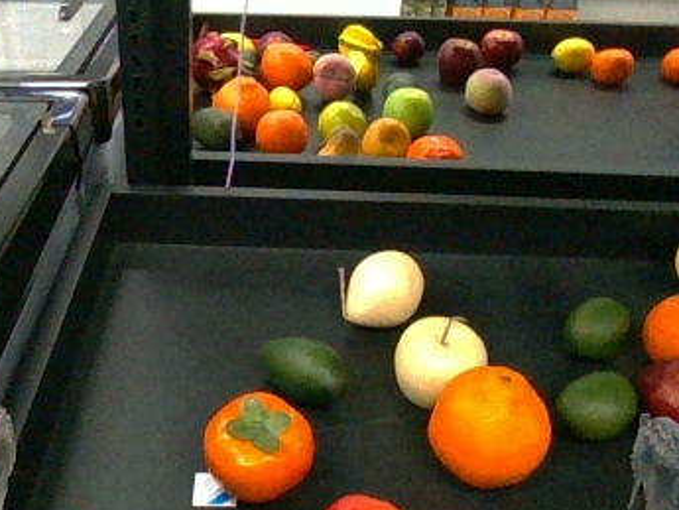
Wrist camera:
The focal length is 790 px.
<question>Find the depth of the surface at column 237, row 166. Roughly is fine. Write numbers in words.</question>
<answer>One hundred six centimetres.</answer>
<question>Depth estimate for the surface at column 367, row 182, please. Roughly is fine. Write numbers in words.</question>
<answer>One hundred seven centimetres.</answer>
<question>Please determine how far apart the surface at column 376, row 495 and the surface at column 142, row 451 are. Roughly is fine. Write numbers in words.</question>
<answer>Twenty-one centimetres.</answer>
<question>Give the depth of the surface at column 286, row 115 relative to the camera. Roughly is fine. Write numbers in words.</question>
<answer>One hundred twenty-three centimetres.</answer>
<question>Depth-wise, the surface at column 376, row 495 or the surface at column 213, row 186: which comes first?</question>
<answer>The surface at column 376, row 495.</answer>
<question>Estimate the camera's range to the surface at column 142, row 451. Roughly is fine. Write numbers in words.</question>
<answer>Sixty-seven centimetres.</answer>
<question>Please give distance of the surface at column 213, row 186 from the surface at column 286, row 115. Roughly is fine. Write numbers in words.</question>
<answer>Twenty-three centimetres.</answer>
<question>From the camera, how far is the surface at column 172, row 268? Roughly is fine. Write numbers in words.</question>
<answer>Ninety-three centimetres.</answer>
